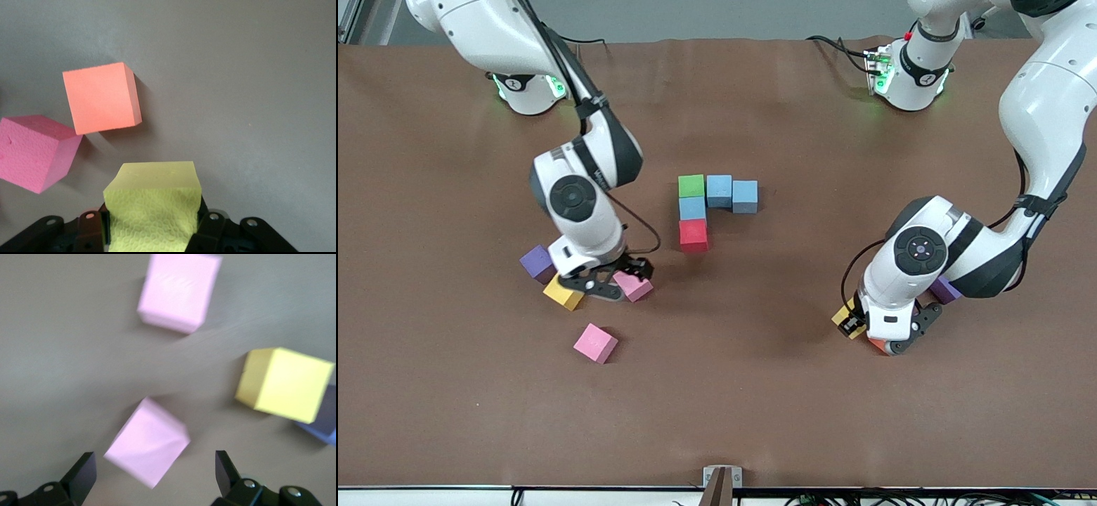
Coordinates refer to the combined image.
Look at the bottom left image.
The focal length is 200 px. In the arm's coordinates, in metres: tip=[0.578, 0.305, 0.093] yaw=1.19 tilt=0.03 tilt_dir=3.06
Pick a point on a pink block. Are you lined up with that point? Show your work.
Pink block: pixel (146, 448)
Spot straight below the gripper: (158, 437)
Offset right in the image ≈ -0.012 m
Offset up in the image ≈ -0.011 m
Image right, in the arm's axes = (cos(yaw), sin(yaw)) = (cos(1.19), sin(1.19)) = (0.372, 0.928)
Image up, in the arm's axes = (-sin(yaw), cos(yaw)) = (-0.928, 0.372)
Move = offset right × image right + offset up × image up = -0.012 × (0.372, 0.928) + (-0.011) × (-0.928, 0.372) = (0.006, -0.015) m
Goal = tip + move = (0.578, 0.305) + (0.006, -0.015) = (0.584, 0.290) m
Length of the move = √(0.006² + (-0.015)²) = 0.016 m
Lined up (within 0.02 m)? 0.016 < 0.02, so yes
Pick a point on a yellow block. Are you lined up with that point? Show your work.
Yellow block: pixel (283, 385)
Spot straight below the gripper: (158, 437)
Offset right in the image ≈ 0.122 m
Offset up in the image ≈ 0.050 m
Image right, in the arm's axes = (cos(yaw), sin(yaw)) = (cos(1.19), sin(1.19)) = (0.372, 0.928)
Image up, in the arm's axes = (-sin(yaw), cos(yaw)) = (-0.928, 0.372)
Move = offset right × image right + offset up × image up = 0.122 × (0.372, 0.928) + 0.050 × (-0.928, 0.372) = (-0.001, 0.132) m
Goal = tip + move = (0.578, 0.305) + (-0.001, 0.132) = (0.577, 0.437) m
Length of the move = √((-0.001)² + 0.132²) = 0.132 m
Lined up (within 0.02 m)? 0.132 ≥ 0.02, so no
